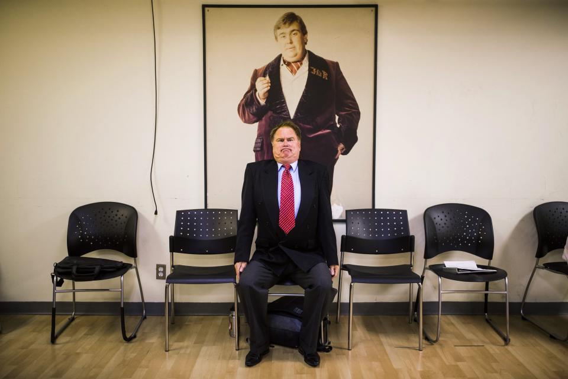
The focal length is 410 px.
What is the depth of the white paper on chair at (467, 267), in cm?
299.6
